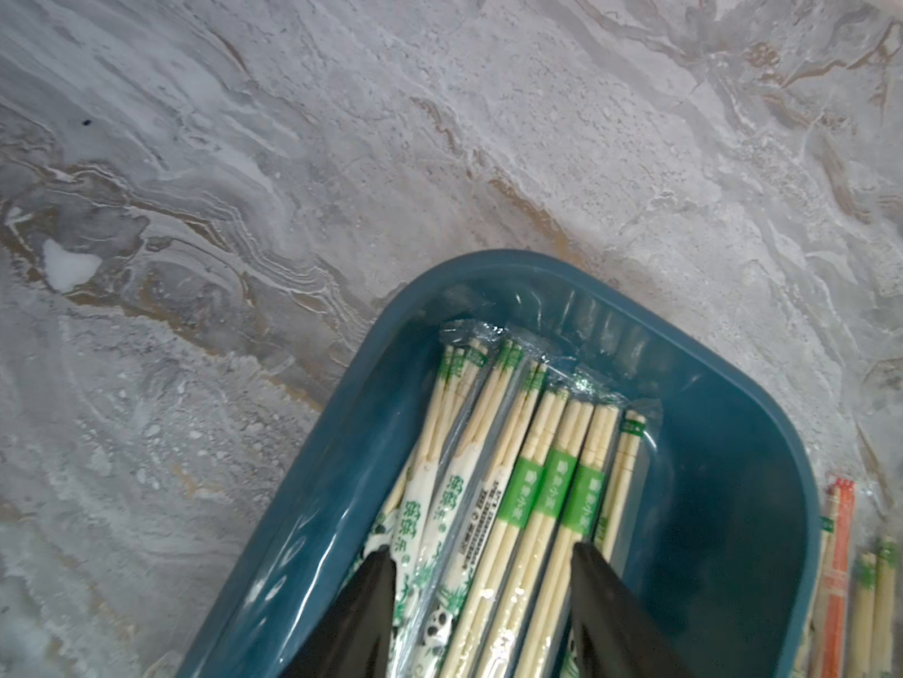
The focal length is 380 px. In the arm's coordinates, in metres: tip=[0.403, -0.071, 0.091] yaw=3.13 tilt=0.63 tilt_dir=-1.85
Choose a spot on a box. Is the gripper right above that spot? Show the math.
Box: at (730, 445)
Going straight down, the gripper lands at: (451, 495)
Error right in the image ≈ 0.106 m
Error up in the image ≈ 0.021 m
Image right, in the arm's axes = (cos(yaw), sin(yaw)) = (cos(3.13), sin(3.13)) = (-1.000, 0.012)
Image up, in the arm's axes = (-sin(yaw), cos(yaw)) = (-0.012, -1.000)
Move = error right × image right + error up × image up = 0.106 × (-1.000, 0.012) + 0.021 × (-0.012, -1.000) = (-0.106, -0.020) m
New position = tip + move = (0.403, -0.071) + (-0.106, -0.020) = (0.297, -0.091) m
Distance to move = √((-0.106)² + (-0.020)²) = 0.108 m
Lined up (within 0.02 m)? 0.108 ≥ 0.02, so no
